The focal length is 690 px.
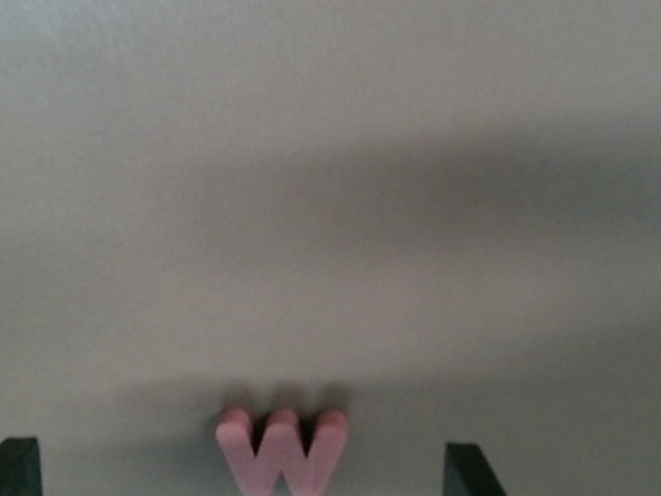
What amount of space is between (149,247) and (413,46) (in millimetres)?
86

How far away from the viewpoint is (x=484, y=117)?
174mm

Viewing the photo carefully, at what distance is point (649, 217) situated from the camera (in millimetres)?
181

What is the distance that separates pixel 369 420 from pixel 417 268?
46mm

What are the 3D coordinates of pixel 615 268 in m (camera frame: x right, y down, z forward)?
(0.075, 0.005, 0.185)

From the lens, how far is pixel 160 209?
0.590ft

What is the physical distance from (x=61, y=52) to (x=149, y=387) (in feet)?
0.309

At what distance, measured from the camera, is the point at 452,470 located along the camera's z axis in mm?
142

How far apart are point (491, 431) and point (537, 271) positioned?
0.048 m

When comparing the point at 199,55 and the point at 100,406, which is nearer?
the point at 199,55

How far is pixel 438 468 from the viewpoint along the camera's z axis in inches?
7.90

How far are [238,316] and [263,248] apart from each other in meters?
0.020

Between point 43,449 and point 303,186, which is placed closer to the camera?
point 303,186

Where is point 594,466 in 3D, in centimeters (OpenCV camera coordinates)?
(7.4, 6.1, 20.0)

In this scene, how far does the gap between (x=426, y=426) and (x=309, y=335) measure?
42 mm

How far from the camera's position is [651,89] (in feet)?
0.566

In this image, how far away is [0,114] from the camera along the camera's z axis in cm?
17.3

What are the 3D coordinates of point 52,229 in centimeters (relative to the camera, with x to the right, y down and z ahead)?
(-7.5, -0.5, 18.1)

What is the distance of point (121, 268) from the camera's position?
0.184m

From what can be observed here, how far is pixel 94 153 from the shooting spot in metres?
0.176
